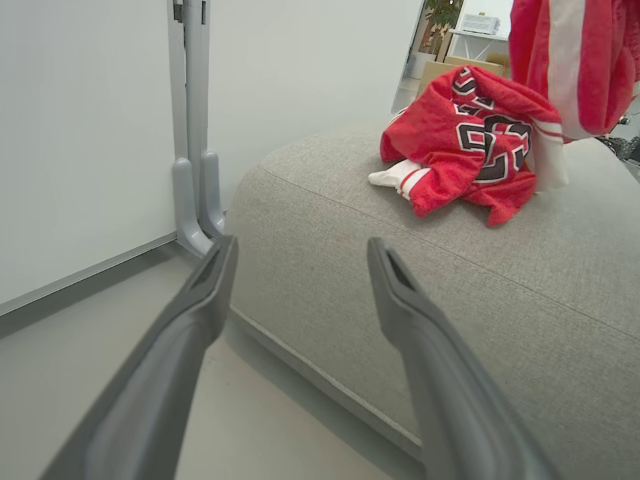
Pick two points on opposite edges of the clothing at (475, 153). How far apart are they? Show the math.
Physical size ≈ 14.7 cm
Endpoints: (409, 106), (532, 193)
Size in the image = √((532 - 409)² + (193 - 106)²) = 151 px
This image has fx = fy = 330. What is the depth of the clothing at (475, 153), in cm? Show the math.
Distance from the camera = focal length × physical size / size in the image = 330 × 14.7 / 151 = 32.1 cm
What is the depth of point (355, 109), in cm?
110.5
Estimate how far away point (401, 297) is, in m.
0.082
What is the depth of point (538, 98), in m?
0.295
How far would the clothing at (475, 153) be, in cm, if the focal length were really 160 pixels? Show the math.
Distance from the camera = focal length × physical size / size in the image = 160 × 14.7 / 151 = 15.6 cm
